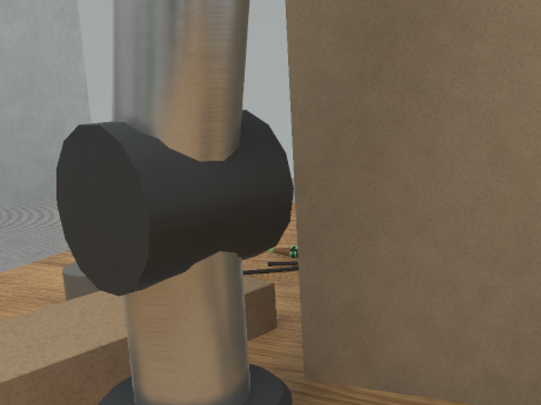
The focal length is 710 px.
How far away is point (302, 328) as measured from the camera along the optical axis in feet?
1.331

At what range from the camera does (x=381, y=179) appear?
1.210 ft

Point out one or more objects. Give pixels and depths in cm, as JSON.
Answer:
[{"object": "box", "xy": [32, 368], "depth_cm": 36.3}]

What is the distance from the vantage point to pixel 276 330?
495 mm

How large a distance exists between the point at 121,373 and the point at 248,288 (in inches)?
4.46

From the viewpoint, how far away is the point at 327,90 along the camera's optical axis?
0.373m

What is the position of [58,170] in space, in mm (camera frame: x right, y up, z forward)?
(-89, 13, 297)

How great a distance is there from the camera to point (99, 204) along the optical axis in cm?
27.8

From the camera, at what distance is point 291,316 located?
52.2 cm

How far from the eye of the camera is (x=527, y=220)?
0.341m

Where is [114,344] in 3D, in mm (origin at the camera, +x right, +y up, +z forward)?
(-88, -80, 397)

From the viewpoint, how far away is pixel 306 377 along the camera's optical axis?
0.411 m
